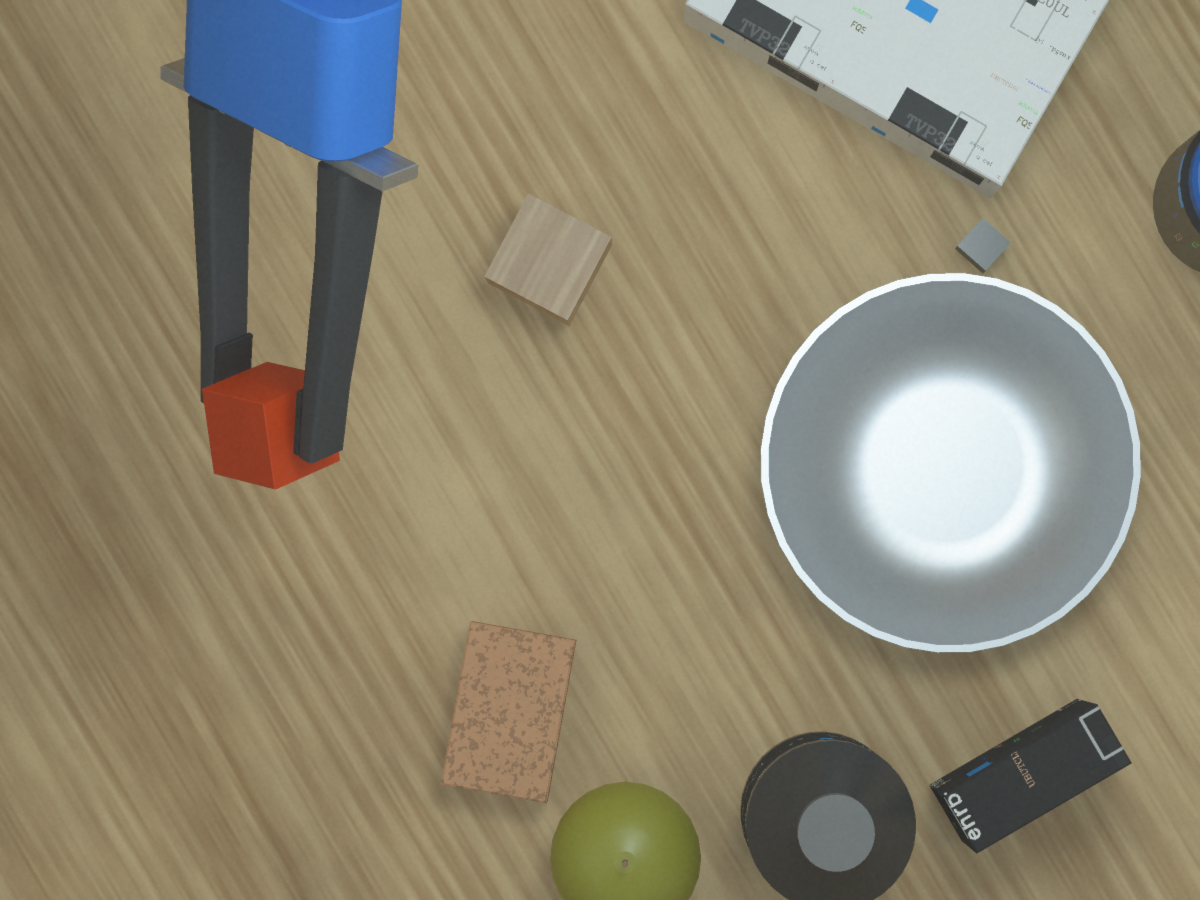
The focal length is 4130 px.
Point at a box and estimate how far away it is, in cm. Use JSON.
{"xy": [508, 712], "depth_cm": 174.5}
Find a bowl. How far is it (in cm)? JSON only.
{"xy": [950, 462], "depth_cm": 176.8}
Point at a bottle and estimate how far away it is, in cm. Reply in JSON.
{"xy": [827, 819], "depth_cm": 161.4}
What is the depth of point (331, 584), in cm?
177.3
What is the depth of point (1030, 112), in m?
1.72
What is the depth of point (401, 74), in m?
1.78
